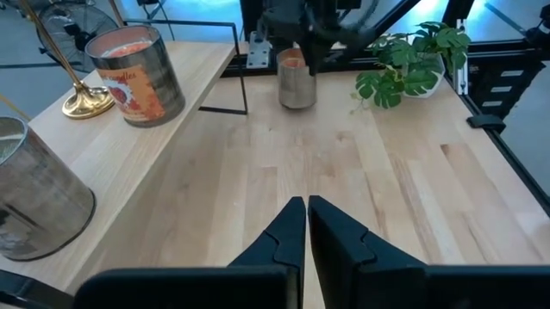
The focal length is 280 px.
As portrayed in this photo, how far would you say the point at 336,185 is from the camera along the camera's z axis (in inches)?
17.28

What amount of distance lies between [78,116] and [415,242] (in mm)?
467

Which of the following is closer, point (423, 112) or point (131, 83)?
point (131, 83)

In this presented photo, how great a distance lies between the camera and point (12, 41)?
299.9cm

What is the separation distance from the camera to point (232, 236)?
0.391 m

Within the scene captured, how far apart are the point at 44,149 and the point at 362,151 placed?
428mm

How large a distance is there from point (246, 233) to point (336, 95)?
0.363m

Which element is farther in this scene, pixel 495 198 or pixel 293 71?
pixel 293 71

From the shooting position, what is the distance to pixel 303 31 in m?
0.411

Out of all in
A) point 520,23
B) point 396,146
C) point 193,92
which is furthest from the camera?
point 520,23

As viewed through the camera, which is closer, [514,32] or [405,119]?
[405,119]

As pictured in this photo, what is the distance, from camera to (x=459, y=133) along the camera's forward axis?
1.638 feet

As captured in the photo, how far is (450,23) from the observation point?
57.6 centimetres

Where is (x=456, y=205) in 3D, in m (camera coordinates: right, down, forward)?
(0.265, 0.074, 0.401)

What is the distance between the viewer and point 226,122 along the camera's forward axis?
56.4 cm

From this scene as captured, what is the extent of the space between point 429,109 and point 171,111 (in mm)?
483

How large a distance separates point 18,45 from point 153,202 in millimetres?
3741

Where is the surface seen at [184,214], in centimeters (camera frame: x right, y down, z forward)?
(-13.8, 9.1, 42.2)

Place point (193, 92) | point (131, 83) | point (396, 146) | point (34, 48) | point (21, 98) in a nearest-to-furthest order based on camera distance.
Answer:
point (131, 83), point (193, 92), point (396, 146), point (21, 98), point (34, 48)

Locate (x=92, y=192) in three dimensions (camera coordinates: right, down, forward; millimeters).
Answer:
(-179, 37, 273)

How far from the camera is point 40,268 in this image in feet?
0.731

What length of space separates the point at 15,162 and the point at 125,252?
0.787 ft

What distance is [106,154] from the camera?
307 mm
